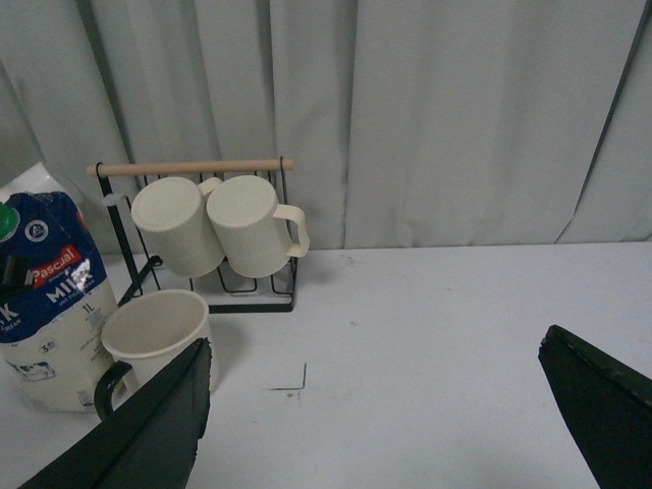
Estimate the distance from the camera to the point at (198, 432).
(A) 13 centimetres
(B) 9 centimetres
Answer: B
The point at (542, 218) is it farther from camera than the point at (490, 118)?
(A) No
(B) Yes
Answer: B
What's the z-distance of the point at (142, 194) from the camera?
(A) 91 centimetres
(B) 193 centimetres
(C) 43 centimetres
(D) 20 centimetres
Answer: C
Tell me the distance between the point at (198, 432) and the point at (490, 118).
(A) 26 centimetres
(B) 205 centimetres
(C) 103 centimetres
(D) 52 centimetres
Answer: D
